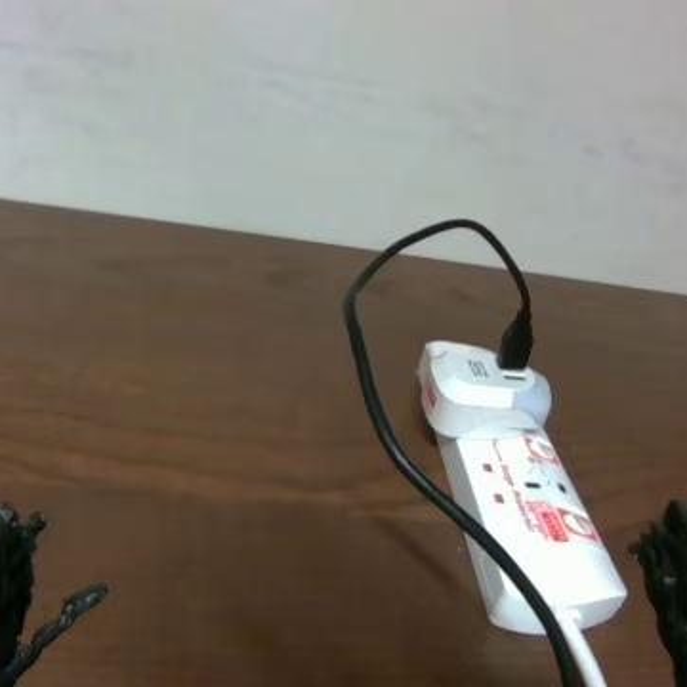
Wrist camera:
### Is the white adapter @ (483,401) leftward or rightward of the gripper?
right

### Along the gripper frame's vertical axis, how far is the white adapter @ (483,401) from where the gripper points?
down: 102 mm

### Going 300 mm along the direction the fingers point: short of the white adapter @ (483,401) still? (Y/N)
N

